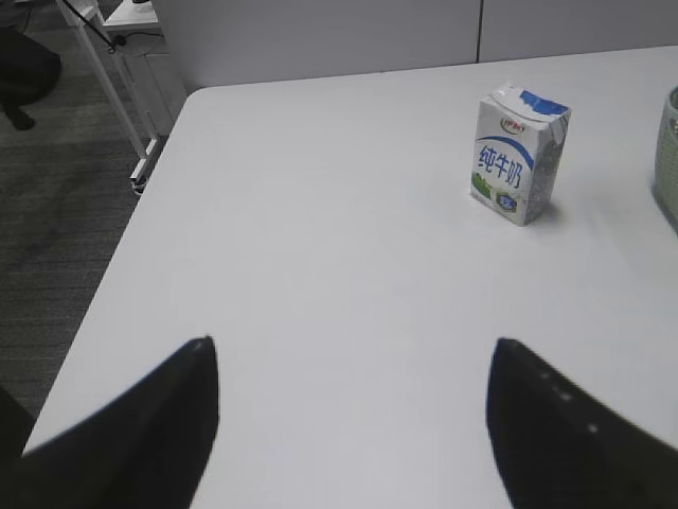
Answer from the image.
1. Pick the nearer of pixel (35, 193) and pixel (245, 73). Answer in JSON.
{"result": "pixel (245, 73)"}
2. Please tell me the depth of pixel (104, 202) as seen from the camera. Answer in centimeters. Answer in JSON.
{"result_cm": 180.3}
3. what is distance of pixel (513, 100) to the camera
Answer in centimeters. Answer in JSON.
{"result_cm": 46.3}
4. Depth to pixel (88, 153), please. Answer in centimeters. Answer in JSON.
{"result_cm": 200.5}
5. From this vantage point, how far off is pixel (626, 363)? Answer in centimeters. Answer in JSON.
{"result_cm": 40.3}
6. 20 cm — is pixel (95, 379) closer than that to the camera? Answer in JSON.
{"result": false}
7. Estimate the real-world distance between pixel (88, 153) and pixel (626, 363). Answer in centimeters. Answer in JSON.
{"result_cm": 203.1}
